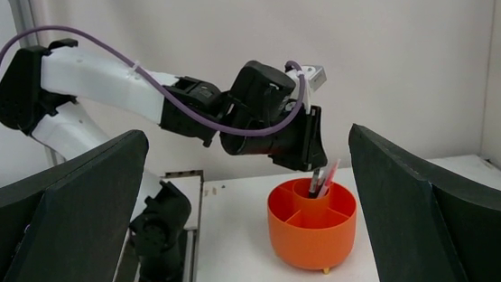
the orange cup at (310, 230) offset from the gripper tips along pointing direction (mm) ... 96
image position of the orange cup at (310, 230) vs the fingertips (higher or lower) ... lower
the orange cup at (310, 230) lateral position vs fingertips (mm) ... right 81
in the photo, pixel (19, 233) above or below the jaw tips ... below
